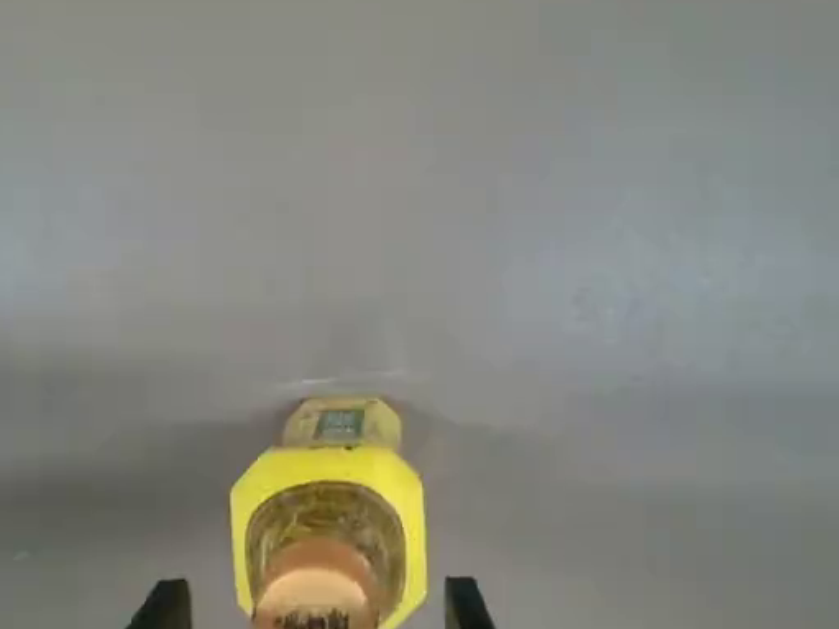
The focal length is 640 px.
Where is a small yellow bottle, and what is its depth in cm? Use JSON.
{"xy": [327, 509], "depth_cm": 17.6}
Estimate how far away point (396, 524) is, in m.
0.187
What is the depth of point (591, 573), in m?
0.360
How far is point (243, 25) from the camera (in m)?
0.338
